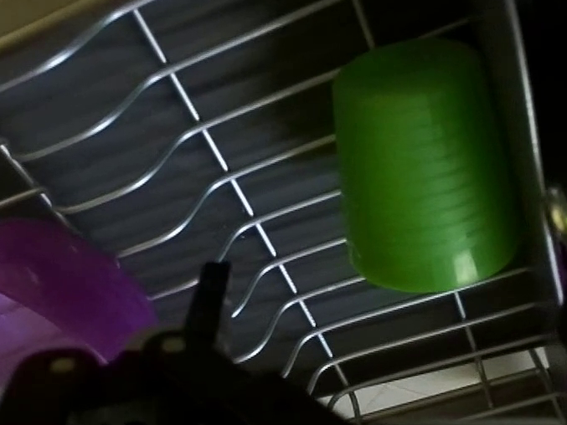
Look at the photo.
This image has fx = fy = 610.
Which is closer: the dish rack near x=286, y=275, the point near x=27, y=291?
The point near x=27, y=291

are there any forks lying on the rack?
no, none visible

Camera-to-green cup near x=423, y=166 range? In cm, please. Roughly is fine.
23 centimetres

Between the spot at x=219, y=278 and the spot at x=361, y=329, what's closest to the camera?
The spot at x=219, y=278

distance camera the spot at x=506, y=70
In cm, please. Roughly is fine.
19 centimetres

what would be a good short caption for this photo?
a green cup and a purple plastic item in a metal wire dish rack.

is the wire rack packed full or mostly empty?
mostly empty

